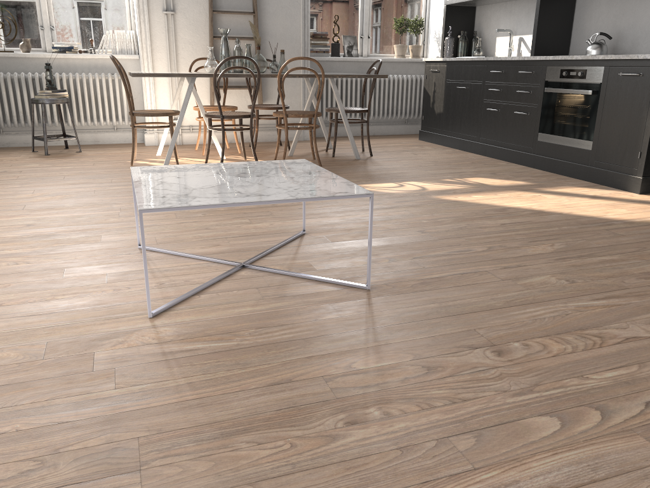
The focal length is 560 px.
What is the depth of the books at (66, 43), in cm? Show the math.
Edges: (51, 44), (80, 43)
Real size ~ 30.2 cm
Size in the image = sqrt((80 - 51)**2 + (44 - 43)**2) = 29 px
Depth = focal length * real size / size in the image = 560 * 30.2 / 29 = 583.2 cm
